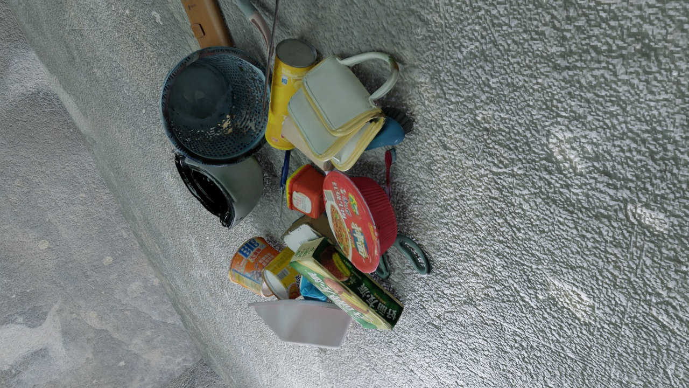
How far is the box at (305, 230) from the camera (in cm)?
110.9
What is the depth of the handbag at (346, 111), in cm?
73.8
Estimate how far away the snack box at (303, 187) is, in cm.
101.0
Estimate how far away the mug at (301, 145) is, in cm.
89.1
